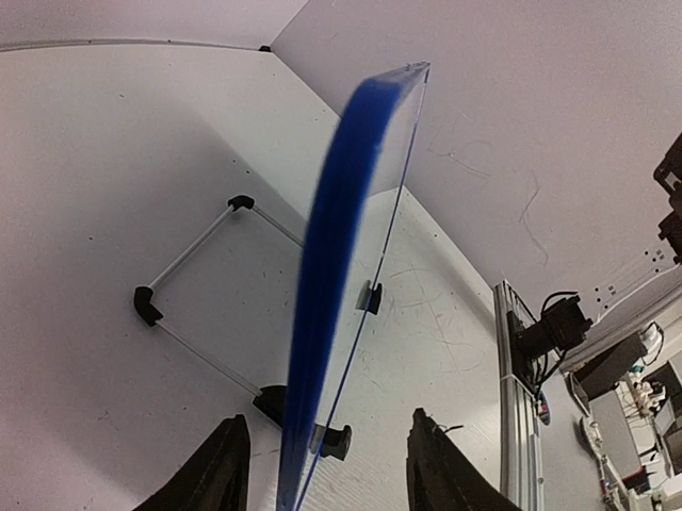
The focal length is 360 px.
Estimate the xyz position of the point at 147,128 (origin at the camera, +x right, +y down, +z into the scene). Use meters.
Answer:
(-0.174, -0.114, 0.300)

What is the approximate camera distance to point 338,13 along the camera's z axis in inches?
25.58

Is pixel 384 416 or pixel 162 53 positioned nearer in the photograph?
pixel 384 416

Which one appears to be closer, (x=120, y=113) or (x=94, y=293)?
(x=94, y=293)

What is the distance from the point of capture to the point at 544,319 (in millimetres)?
567

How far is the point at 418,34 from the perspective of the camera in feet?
2.046

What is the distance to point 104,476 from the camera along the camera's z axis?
131mm

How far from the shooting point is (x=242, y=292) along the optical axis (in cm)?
27.2

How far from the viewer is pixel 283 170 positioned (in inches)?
16.74

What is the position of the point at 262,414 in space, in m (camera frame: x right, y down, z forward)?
(-0.046, 0.109, 0.219)

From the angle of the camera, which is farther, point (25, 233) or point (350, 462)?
point (350, 462)

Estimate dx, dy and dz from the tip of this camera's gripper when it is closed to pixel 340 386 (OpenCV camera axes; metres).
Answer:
(0.007, 0.061, 0.188)

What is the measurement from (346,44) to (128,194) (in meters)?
0.604

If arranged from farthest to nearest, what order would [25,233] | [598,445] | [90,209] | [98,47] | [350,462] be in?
1. [598,445]
2. [98,47]
3. [350,462]
4. [90,209]
5. [25,233]

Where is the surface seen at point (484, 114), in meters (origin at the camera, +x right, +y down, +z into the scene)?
(0.302, -0.267, 0.644)

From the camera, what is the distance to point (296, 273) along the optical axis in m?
0.331

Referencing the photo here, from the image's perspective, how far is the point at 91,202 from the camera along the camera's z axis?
0.710 ft

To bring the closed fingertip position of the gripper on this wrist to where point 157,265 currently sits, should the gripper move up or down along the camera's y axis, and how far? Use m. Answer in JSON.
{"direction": "up", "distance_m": 0.040}

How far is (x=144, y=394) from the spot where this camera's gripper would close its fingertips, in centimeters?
13.6

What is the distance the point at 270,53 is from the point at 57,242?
0.637m

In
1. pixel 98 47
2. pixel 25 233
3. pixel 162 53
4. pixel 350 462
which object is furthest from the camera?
pixel 162 53

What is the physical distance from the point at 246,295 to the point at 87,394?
0.144 m

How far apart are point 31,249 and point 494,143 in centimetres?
74.0

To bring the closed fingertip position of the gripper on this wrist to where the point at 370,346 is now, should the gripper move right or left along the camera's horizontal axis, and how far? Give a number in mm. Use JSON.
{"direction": "right", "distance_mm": 37}

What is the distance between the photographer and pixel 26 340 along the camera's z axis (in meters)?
0.140

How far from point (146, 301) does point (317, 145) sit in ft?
1.302

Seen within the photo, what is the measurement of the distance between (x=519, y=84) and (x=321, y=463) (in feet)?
2.335
